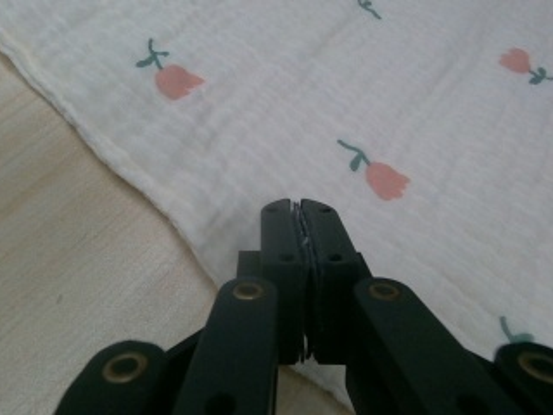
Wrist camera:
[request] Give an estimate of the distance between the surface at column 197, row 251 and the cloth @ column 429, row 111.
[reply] It's about 112 millimeters.
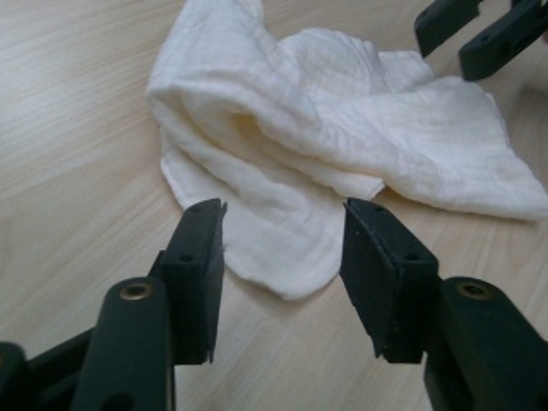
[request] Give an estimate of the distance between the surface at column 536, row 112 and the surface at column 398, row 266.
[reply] It's about 287 millimeters.
